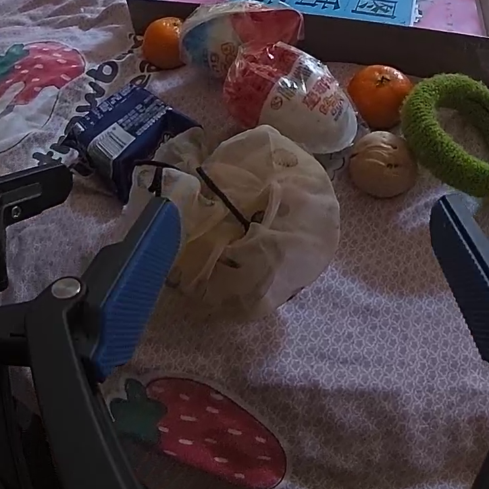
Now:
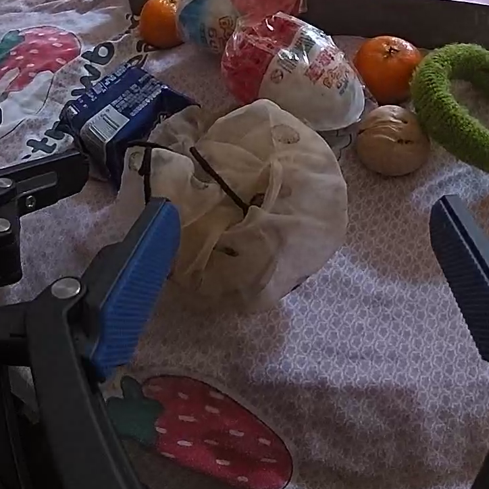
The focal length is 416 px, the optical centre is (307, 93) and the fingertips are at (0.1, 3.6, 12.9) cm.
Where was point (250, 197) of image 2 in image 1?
[251, 214]
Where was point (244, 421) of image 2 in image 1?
[241, 420]
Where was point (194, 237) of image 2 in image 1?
[200, 250]
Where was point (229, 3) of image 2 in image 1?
[231, 30]
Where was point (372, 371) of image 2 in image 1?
[361, 375]
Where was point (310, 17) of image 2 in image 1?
[307, 44]
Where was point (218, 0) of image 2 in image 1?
[220, 27]
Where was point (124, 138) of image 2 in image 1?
[130, 155]
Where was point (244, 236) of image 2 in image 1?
[245, 249]
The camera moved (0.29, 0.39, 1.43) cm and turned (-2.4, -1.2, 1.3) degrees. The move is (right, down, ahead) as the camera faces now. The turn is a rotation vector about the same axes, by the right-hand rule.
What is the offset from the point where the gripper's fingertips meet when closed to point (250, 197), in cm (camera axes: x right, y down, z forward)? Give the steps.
Match in image 1: (251, 214)
Lens distortion: small
Without the rotation = (251, 214) rotated by (2.4, 1.2, -1.3) degrees = (263, 196)
Shift in x = 263 − 250 = 13 px
Pixels from centre = 263 − 307 = -44 px
Depth = (focal length × move right − pixels from centre × move ahead) ÷ shift = (416 × 0.29 − (-44) × 1.43) ÷ 13 = (120.64 − (-62.92)) ÷ 13 = 183.56 ÷ 13 = 14.1 cm
Right of the camera ≈ -2.0 cm
Down from the camera ≈ 3.7 cm
From the fingertips = (right, down, depth) − fingertips = (-2.0, 3.7, 14.1) − (0.1, 3.6, 12.9) = (-2.1, 0.1, 1.2) cm
Between the fingers? maybe
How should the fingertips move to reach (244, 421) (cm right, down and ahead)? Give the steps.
Match in image 1: (241, 420)
Lens distortion: too large to triangulate
Depth ≈ 11.2 cm
Right of the camera ≈ -2.3 cm
Down from the camera ≈ 11.6 cm
From the fingertips = (right, down, depth) − fingertips = (-2.3, 11.6, 11.2) − (0.1, 3.6, 12.9) = (-2.4, 8.0, -1.7) cm
Between the fingers? no
